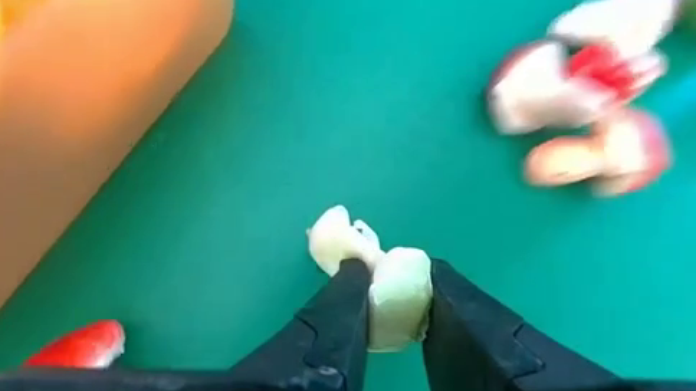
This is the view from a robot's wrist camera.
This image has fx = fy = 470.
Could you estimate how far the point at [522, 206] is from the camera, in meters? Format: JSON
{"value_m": 0.146}
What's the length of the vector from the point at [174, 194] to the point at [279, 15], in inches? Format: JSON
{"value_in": 2.7}
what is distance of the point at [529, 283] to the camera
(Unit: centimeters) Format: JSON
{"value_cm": 14.0}
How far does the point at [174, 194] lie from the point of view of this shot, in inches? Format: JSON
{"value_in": 5.3}
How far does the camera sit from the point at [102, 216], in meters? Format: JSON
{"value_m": 0.130}
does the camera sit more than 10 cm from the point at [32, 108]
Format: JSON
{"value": false}
